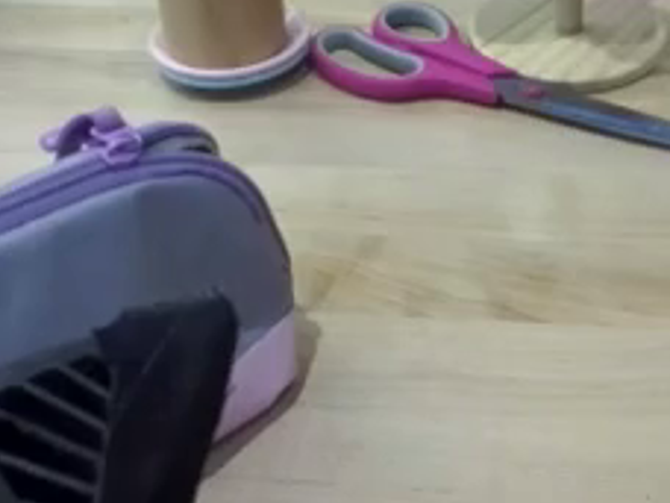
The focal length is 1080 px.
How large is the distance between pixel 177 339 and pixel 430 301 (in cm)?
24.9

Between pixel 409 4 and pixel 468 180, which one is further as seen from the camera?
pixel 409 4

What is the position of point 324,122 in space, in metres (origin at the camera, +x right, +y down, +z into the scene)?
(-0.004, -0.061, 0.507)

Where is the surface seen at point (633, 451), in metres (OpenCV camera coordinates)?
(0.099, 0.066, 0.348)

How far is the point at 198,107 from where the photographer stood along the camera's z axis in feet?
1.718

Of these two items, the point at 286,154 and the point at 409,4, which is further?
the point at 409,4

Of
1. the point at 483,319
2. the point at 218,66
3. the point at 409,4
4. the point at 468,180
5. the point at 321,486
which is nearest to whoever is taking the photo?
the point at 321,486

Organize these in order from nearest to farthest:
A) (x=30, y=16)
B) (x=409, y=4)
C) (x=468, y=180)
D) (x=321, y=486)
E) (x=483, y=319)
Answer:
(x=321, y=486) → (x=483, y=319) → (x=468, y=180) → (x=409, y=4) → (x=30, y=16)

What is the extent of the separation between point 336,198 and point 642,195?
0.428 feet

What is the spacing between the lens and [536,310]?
0.402m

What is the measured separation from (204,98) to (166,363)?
37.8 cm

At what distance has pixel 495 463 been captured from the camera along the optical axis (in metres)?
0.351

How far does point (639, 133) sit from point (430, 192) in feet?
0.328

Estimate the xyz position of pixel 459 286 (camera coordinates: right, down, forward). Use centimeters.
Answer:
(4.9, 1.4, 41.6)

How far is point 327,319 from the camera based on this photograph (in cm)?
40.9

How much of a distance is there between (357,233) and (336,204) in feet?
0.073

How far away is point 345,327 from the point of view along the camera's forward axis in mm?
405

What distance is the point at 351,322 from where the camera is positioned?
15.98 inches

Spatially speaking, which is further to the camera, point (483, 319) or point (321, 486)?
point (483, 319)

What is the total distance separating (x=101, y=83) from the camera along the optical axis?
54.7 cm

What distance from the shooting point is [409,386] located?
379mm

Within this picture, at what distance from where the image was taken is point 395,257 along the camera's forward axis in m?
0.431

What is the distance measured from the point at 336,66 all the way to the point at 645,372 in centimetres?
22.7
